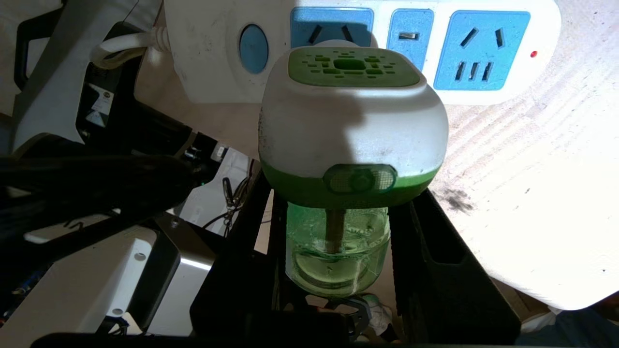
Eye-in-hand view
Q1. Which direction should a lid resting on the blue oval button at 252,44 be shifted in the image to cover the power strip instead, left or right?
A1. Right

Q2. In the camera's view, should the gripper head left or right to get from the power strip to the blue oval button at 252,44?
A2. Left

